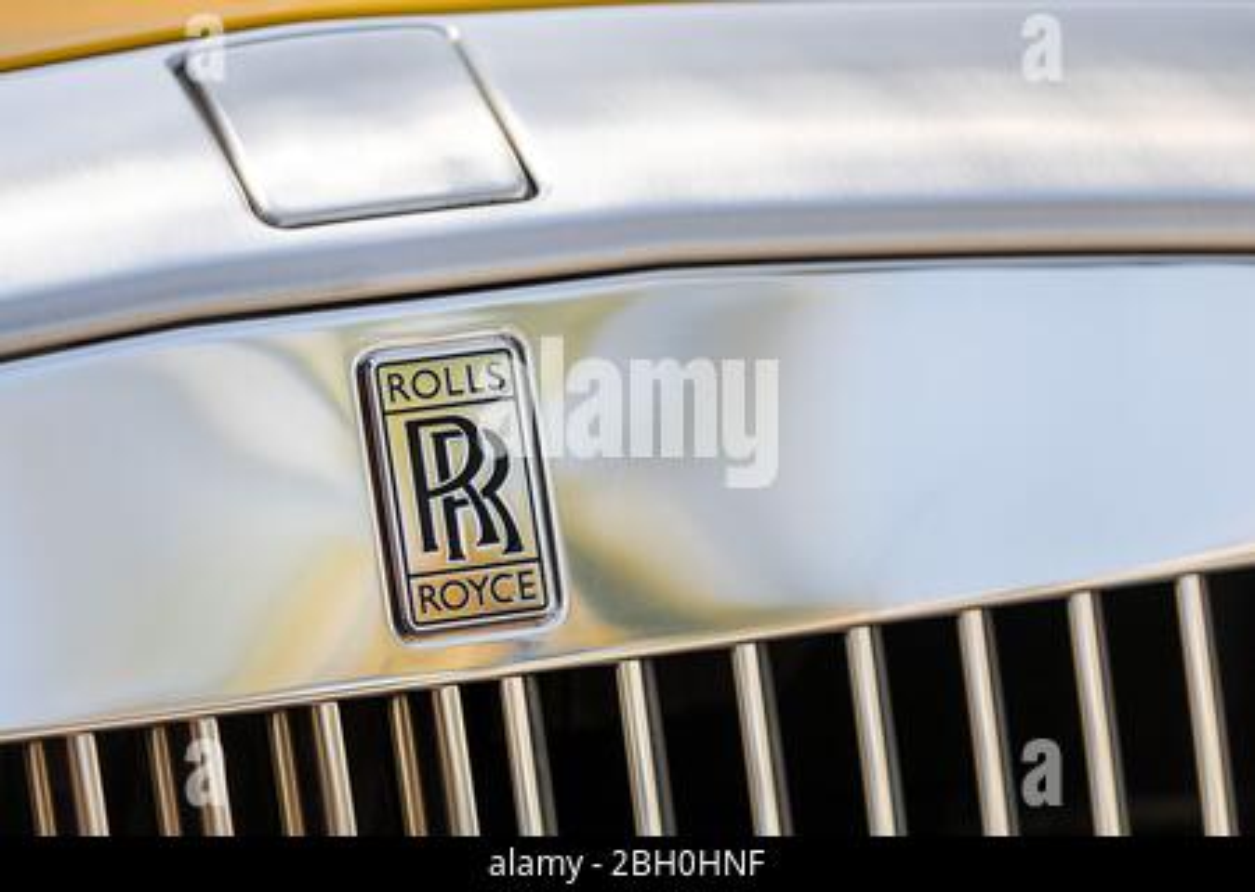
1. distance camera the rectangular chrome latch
From the lens, the rectangular chrome latch is about 765 mm away.
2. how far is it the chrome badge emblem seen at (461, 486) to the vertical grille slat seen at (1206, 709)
The straight-line distance between the chrome badge emblem seen at (461, 486) and the vertical grille slat seen at (1206, 709) is 159 mm.
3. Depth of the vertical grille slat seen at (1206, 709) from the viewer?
The vertical grille slat seen at (1206, 709) appears at a camera distance of 731 mm.
